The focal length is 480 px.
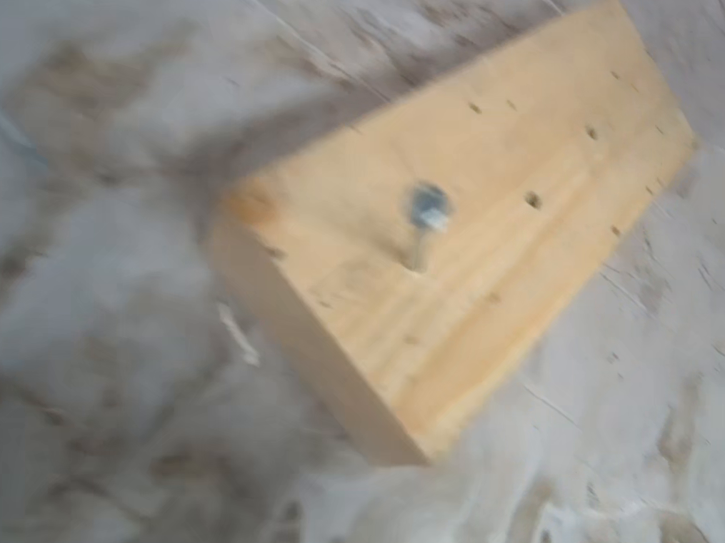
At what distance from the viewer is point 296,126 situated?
0.176 metres

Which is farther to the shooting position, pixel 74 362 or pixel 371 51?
pixel 371 51

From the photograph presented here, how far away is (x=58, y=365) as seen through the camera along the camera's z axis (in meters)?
0.133

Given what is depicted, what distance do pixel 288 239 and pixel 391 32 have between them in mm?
123

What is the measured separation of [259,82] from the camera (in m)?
0.176

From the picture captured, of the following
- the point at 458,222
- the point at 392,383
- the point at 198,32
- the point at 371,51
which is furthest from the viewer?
the point at 371,51

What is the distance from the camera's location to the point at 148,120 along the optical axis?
159mm

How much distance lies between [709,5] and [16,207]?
0.437 m

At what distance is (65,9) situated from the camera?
0.161m

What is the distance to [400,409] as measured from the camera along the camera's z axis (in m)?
0.114

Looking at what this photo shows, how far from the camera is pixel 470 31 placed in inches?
8.79

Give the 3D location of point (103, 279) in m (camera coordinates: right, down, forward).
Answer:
(-0.063, 0.003, 0.142)

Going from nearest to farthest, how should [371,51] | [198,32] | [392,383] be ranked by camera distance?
1. [392,383]
2. [198,32]
3. [371,51]

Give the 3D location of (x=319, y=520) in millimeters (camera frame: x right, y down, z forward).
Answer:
(-11, 67, 139)

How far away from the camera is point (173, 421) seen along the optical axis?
0.136 metres

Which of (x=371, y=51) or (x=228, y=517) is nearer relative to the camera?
(x=228, y=517)

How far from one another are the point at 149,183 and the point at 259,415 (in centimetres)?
6.8

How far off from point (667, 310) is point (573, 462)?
103 millimetres

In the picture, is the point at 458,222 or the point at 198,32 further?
the point at 198,32

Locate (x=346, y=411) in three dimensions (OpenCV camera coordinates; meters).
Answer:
(-0.003, 0.037, 0.137)

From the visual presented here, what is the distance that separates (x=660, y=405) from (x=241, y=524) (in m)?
0.186

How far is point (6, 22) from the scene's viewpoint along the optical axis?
0.155 metres
